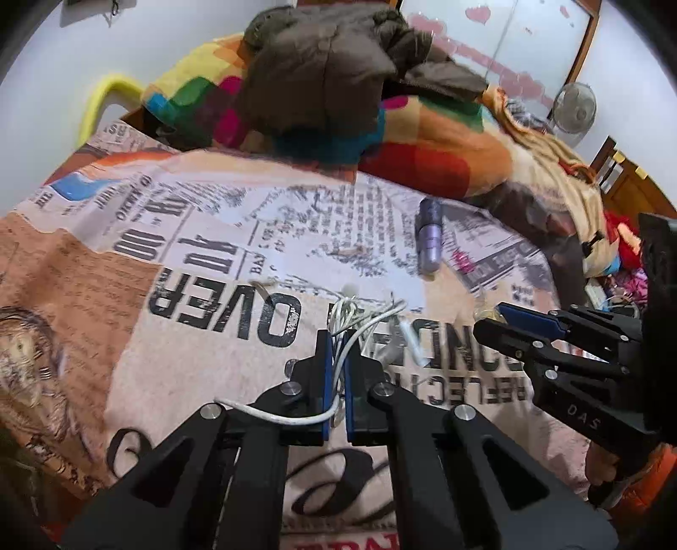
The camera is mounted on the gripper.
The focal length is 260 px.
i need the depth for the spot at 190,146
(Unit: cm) 42.4cm
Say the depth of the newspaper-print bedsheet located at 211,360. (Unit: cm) 15.0cm
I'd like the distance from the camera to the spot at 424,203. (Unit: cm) 25.7cm
